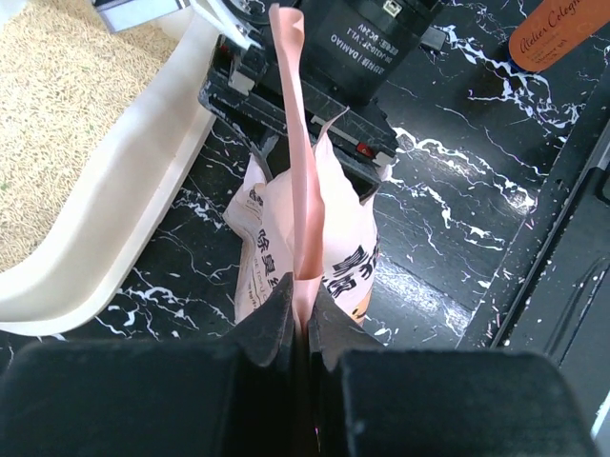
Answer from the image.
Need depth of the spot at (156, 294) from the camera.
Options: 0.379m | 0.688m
0.379m
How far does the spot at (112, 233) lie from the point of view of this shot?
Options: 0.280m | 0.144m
0.280m
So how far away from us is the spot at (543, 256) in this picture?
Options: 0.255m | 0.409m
0.409m
